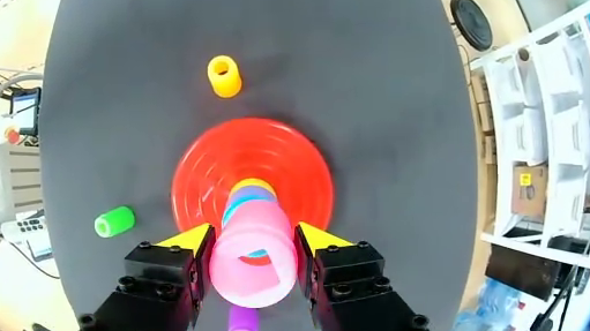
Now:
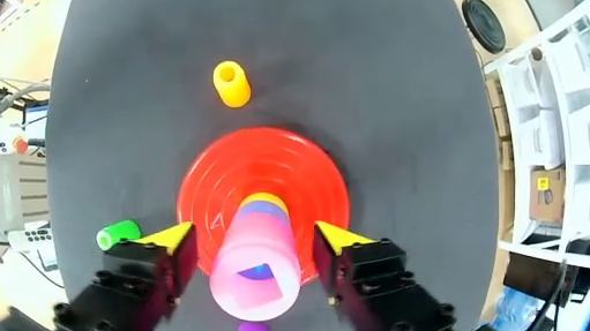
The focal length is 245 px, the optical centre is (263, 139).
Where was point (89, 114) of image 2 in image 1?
[83, 104]
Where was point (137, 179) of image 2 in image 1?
[132, 167]
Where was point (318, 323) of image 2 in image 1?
[305, 305]
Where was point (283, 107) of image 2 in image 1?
[272, 99]
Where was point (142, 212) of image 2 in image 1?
[137, 199]
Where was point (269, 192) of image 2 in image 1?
[259, 177]
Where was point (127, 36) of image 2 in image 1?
[121, 27]
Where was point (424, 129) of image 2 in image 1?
[406, 123]
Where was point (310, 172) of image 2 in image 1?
[296, 160]
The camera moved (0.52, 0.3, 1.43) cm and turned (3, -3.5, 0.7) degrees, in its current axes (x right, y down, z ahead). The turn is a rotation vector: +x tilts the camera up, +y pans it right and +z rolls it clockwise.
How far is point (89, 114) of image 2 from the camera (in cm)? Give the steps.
Same point in image 1: (83, 104)
Lens distortion: too large to triangulate
Depth ≈ 26.3 cm
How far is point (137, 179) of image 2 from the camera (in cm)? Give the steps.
Same point in image 1: (132, 167)
Lens distortion: too large to triangulate
Depth ≈ 24.9 cm
